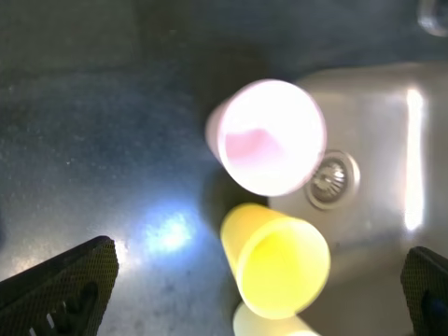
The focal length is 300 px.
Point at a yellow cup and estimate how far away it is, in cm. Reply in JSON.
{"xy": [275, 247], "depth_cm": 27.3}
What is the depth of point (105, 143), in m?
0.242
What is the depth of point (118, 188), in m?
0.250
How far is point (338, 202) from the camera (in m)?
0.350
